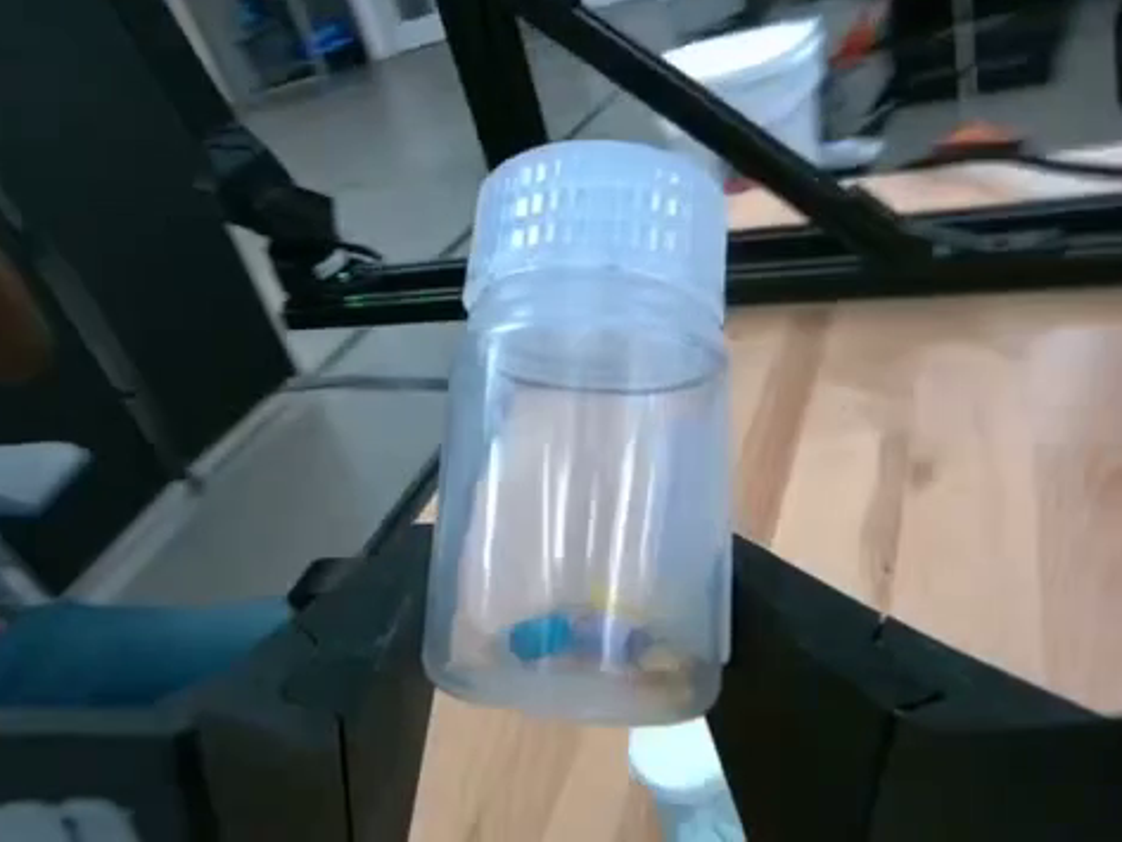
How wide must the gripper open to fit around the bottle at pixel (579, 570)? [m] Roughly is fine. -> 0.03 meters
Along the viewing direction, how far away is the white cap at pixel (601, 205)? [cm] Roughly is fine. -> Around 9 centimeters.
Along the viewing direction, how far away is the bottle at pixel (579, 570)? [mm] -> Estimated at 79 millimeters.
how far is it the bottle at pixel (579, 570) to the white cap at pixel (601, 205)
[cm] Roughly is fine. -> Best guess: 4 centimeters.
